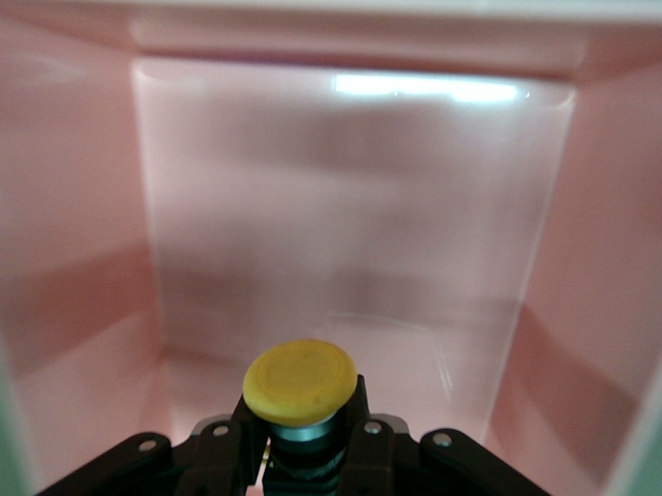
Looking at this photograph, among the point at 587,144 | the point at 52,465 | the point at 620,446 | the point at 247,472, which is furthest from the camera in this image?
the point at 52,465

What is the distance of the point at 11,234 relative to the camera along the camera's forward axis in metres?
0.161

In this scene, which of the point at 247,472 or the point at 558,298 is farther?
the point at 558,298

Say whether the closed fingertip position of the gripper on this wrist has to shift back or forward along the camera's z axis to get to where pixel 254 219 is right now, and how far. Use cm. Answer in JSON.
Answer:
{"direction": "forward", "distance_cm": 5.8}

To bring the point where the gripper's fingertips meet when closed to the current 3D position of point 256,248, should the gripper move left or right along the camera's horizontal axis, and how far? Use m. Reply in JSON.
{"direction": "left", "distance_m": 0.033}

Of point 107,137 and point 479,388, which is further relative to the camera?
point 479,388

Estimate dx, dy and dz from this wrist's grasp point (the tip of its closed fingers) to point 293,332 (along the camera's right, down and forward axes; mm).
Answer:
(-14, -9, 80)

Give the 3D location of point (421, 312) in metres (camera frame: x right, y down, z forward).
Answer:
(0.050, 0.036, 0.226)

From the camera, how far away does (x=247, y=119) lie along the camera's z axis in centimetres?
20.3

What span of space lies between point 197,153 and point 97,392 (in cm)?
14.0

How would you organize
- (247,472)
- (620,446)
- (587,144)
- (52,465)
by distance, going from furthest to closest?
1. (52,465)
2. (587,144)
3. (620,446)
4. (247,472)

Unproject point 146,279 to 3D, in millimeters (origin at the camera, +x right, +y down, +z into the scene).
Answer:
(-111, 18, 236)

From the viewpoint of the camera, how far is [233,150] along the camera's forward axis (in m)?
0.210

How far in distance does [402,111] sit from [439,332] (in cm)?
12.3

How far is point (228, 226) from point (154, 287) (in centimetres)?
6.5

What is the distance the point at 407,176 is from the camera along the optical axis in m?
0.200

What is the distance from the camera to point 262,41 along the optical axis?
0.178 m

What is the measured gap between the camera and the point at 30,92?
15.5 cm

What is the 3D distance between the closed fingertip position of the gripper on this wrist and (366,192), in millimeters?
103

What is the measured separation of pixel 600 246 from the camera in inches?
6.34

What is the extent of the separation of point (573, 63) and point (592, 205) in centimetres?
6.0

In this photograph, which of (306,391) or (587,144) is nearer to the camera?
(306,391)

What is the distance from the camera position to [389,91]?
188mm

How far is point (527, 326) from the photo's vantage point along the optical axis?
0.694 feet

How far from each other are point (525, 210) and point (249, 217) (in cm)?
14.4

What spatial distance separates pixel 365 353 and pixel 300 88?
0.153 meters

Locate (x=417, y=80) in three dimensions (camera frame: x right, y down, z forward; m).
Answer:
(0.039, -0.078, 0.184)
